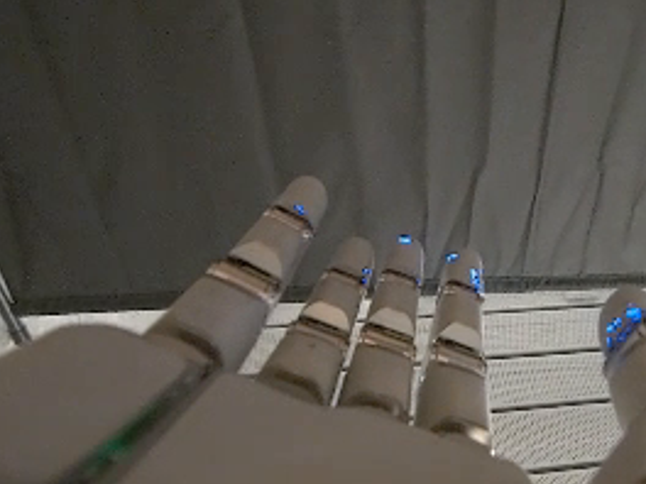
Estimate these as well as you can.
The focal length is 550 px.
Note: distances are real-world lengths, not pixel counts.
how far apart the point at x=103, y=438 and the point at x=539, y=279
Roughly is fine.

It comes to 853 millimeters.

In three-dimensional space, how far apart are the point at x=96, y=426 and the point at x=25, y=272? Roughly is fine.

About 881 millimeters.

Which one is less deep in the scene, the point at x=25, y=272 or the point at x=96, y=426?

The point at x=96, y=426 is nearer.

